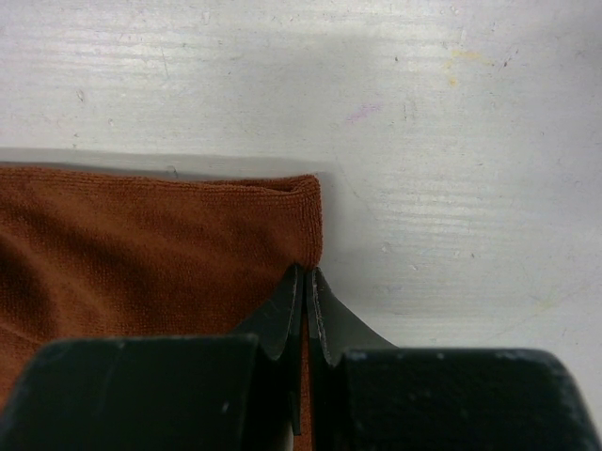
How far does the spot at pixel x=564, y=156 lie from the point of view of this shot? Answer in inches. 5.1 in
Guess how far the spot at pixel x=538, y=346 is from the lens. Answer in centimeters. 16.0 cm
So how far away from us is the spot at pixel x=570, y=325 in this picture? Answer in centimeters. 15.5 cm
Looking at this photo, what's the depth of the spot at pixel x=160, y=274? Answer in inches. 6.1 in
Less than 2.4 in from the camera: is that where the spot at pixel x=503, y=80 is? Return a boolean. False
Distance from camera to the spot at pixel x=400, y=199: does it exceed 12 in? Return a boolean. False
